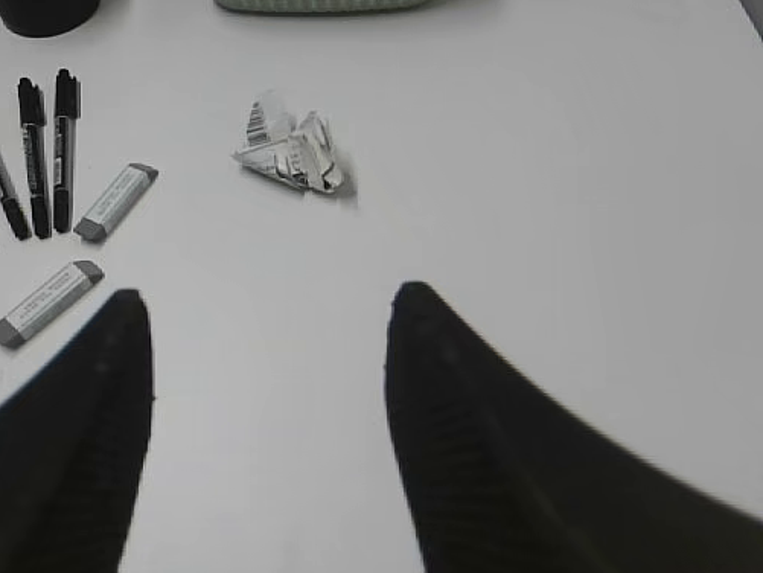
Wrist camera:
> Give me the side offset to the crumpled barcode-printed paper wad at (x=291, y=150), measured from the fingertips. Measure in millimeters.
18mm right
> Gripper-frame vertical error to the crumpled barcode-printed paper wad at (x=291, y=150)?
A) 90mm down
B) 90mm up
A
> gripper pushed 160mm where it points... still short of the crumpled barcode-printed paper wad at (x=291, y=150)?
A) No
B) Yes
B
